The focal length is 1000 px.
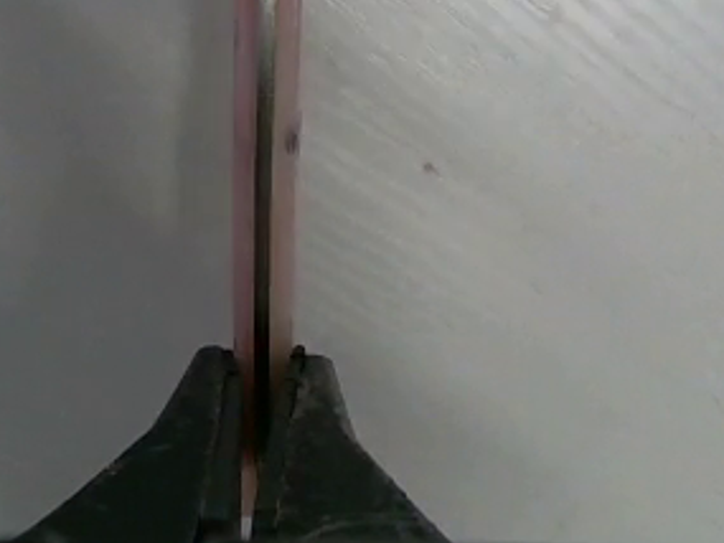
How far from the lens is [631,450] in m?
0.182

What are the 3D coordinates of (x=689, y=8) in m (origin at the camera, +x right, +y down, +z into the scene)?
(0.048, -0.039, 0.150)

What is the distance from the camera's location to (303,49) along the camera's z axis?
14.5 centimetres

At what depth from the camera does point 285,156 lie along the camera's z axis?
0.495 feet

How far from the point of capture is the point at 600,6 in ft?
0.487

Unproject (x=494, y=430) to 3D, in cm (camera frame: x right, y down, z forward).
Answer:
(2.3, 2.8, 17.7)

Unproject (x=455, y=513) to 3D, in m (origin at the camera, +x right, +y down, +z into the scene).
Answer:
(0.017, 0.044, 0.184)

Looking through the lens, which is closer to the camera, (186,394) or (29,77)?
(186,394)

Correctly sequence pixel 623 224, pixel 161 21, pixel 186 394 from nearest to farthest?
pixel 186 394
pixel 161 21
pixel 623 224

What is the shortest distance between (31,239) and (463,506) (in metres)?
0.090

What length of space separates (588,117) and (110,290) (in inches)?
3.13

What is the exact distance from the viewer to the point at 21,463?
0.169 metres

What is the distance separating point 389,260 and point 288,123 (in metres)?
0.028

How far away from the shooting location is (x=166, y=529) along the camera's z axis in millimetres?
81

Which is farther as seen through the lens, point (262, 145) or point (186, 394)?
point (262, 145)

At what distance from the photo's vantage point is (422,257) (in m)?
0.162

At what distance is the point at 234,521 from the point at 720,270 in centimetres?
11.1

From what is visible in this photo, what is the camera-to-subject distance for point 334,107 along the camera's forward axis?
15.0 cm

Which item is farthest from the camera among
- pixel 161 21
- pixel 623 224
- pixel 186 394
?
pixel 623 224

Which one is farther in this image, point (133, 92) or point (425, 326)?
point (425, 326)

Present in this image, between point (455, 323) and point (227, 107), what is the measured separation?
5.3cm

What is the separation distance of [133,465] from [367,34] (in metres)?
0.076

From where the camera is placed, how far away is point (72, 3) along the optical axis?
0.139 meters
